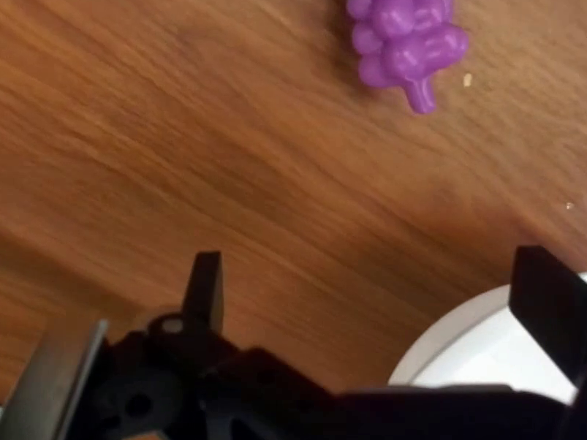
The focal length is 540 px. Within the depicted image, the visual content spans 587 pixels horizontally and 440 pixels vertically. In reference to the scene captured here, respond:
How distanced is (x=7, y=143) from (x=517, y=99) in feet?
0.716

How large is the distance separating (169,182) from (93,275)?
0.056 metres

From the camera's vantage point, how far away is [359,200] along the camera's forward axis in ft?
0.804

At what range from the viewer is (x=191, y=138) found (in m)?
0.225

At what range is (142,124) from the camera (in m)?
0.220

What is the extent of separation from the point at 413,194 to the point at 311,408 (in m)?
0.177

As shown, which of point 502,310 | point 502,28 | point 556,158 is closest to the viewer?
point 502,310

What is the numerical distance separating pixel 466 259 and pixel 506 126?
6.6 centimetres

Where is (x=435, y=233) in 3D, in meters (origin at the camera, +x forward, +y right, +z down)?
(0.256, 0.067, 0.006)

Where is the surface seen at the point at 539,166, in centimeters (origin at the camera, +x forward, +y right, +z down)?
(25.3, 11.4, -2.5)

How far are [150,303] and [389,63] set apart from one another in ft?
0.485

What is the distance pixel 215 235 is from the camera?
0.788 ft

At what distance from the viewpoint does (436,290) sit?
0.267 meters

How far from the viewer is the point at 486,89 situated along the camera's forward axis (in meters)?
0.237

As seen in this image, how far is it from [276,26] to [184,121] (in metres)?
0.054

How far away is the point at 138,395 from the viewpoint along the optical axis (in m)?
0.111

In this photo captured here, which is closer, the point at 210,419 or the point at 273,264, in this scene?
the point at 210,419

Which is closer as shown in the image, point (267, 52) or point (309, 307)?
point (267, 52)

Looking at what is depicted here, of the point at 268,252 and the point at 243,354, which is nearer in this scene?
the point at 243,354

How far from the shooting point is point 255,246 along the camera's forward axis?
245 mm

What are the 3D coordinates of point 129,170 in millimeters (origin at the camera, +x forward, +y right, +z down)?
(225, -70, -21)

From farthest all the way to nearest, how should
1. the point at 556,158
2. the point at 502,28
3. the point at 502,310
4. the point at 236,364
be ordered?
the point at 556,158 > the point at 502,28 > the point at 502,310 > the point at 236,364

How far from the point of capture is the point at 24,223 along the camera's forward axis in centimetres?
22.5
